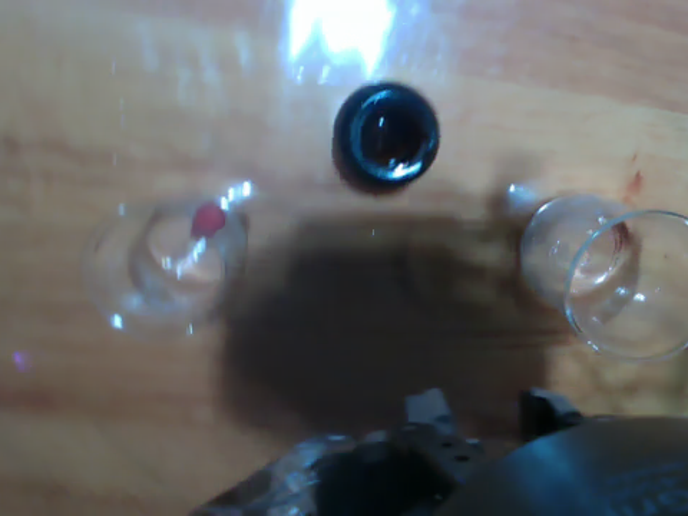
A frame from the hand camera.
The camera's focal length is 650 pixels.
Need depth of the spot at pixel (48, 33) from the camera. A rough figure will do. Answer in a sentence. In this image, the depth of the spot at pixel (48, 33) is roughly 0.39 metres.
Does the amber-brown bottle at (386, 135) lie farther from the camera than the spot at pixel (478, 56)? no
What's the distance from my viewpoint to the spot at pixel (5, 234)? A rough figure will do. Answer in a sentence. From the lens, the spot at pixel (5, 234) is about 0.41 metres away.
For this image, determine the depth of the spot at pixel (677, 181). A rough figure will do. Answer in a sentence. The spot at pixel (677, 181) lies at roughly 0.41 metres from the camera.
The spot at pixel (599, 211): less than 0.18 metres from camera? no
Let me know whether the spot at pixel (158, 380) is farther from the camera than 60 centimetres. no
